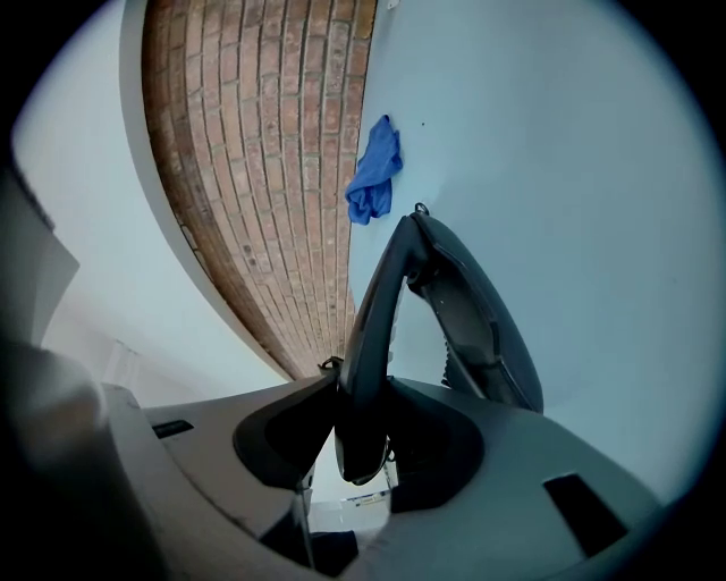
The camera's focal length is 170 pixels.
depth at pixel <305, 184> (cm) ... 49.7
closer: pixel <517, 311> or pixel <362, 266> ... pixel <517, 311>
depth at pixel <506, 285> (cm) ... 10.4
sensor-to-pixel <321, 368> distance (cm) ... 131.9
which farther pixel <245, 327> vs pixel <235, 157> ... pixel <245, 327>
